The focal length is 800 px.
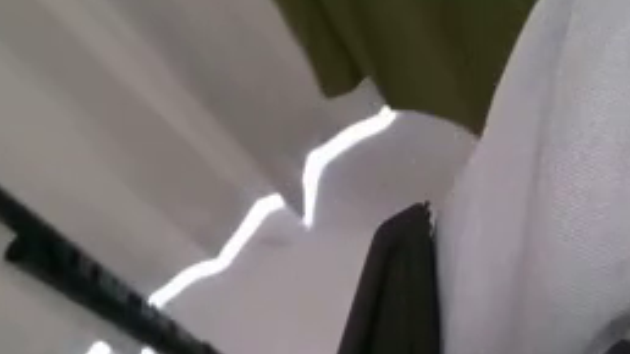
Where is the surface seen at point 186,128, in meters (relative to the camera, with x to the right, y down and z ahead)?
(-0.217, -0.080, 1.401)

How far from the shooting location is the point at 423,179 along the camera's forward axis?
1.445 metres

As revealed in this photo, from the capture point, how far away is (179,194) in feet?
4.821

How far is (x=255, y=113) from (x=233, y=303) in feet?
1.177

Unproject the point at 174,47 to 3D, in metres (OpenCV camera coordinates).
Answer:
(-0.218, -0.200, 1.294)

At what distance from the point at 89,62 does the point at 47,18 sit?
0.308 feet

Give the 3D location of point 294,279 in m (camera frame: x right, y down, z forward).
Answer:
(-0.036, 0.192, 1.458)

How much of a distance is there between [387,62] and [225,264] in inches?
31.53

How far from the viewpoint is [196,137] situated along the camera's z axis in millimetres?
1418

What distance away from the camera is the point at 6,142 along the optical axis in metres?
1.264

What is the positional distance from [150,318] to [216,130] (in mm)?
756

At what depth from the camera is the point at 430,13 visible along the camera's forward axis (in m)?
0.739

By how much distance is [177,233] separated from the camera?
150.9cm

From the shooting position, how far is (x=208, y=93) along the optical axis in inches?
53.75

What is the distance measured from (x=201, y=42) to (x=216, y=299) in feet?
1.611

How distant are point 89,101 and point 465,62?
2.375ft

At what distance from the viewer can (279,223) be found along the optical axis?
1.545 m

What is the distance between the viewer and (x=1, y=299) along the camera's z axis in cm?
136.6
